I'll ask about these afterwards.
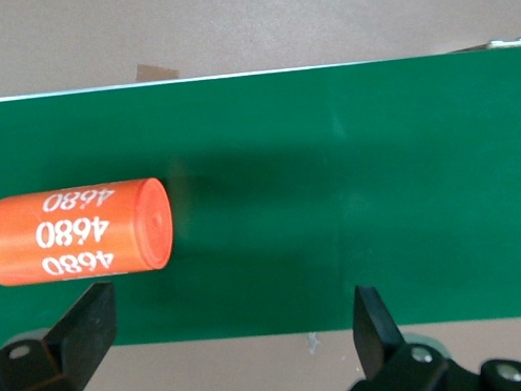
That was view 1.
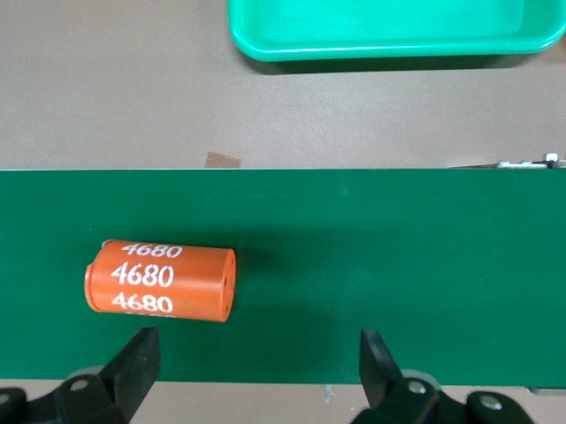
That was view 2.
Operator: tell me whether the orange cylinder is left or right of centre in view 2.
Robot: left
